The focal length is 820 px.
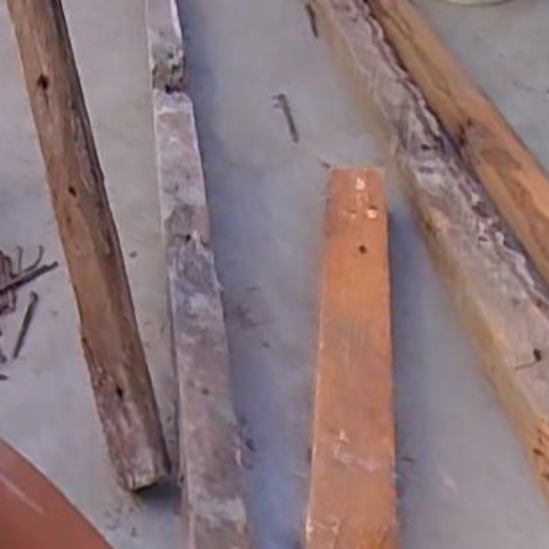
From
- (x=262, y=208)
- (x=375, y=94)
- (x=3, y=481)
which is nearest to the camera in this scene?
(x=3, y=481)

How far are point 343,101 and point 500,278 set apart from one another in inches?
15.84

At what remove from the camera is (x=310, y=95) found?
1079 mm

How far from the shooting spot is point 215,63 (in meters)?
1.21

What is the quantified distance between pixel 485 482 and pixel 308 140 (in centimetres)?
52.1

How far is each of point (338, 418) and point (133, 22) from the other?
80.0 centimetres

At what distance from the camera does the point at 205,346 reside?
647 millimetres

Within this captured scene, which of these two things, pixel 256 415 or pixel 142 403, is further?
pixel 256 415

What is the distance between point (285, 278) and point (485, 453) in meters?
0.25

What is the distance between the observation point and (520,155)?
0.88 meters

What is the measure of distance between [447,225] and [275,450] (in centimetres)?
28.0

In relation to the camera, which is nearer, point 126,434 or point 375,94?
point 126,434

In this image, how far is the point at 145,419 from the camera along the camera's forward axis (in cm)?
59.8

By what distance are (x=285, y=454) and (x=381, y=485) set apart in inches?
4.20

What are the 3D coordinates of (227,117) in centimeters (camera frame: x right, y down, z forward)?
(-6.2, -20.4, 106.3)

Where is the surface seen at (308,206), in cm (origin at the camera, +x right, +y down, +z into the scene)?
(3.7, -7.3, 88.5)

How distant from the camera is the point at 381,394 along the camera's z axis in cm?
62.6

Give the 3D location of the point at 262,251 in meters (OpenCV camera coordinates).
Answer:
(-0.013, -0.023, 0.821)

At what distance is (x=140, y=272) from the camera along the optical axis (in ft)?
2.71

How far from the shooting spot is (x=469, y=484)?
61.8 centimetres

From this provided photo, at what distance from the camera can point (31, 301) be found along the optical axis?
78.1 centimetres

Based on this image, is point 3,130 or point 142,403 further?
point 3,130

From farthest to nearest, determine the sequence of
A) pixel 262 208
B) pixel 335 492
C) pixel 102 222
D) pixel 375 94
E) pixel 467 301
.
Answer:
pixel 375 94 > pixel 262 208 > pixel 467 301 > pixel 102 222 > pixel 335 492
